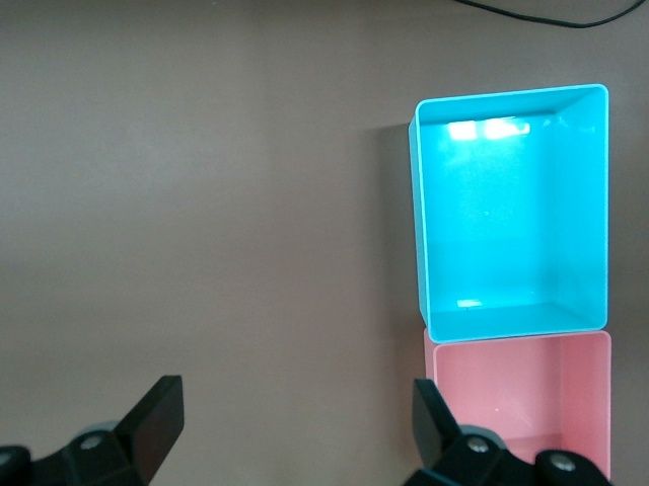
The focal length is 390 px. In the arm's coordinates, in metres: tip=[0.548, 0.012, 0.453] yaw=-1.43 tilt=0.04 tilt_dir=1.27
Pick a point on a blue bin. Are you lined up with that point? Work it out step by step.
Blue bin: pixel (418, 203)
Going straight down, the gripper lands at: (327, 253)
Offset right in the picture ≈ 0.130 m
Offset up in the picture ≈ 0.077 m
Picture right, in the arm's axes = (cos(yaw), sin(yaw)) = (cos(-1.43), sin(-1.43)) = (0.140, -0.990)
Picture up, in the arm's axes = (-sin(yaw), cos(yaw)) = (0.990, 0.140)
Move = offset right × picture right + offset up × picture up = 0.130 × (0.140, -0.990) + 0.077 × (0.990, 0.140) = (0.094, -0.118) m
New position = tip + move = (0.548, 0.012) + (0.094, -0.118) = (0.642, -0.106) m
Distance to move = √(0.094² + (-0.118)²) = 0.151 m
Lined up (within 0.02 m)? 0.151 ≥ 0.02, so no
